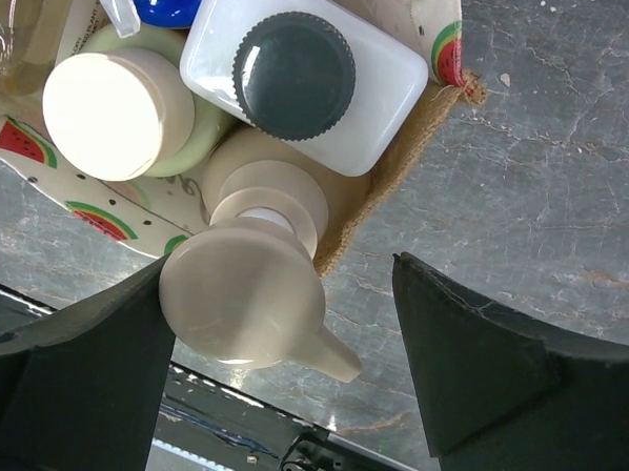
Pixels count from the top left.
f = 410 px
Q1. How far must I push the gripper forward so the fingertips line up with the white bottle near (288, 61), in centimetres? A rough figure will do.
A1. The white bottle near (288, 61) is 2 cm ahead.

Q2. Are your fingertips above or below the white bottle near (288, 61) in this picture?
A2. The fingertips appear below the white bottle near (288, 61) in the picture.

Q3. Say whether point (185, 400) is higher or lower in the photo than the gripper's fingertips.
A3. Point (185, 400) is lower in the photo.

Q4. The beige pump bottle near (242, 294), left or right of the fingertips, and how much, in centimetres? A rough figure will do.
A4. For the beige pump bottle near (242, 294): 1 cm to the left.

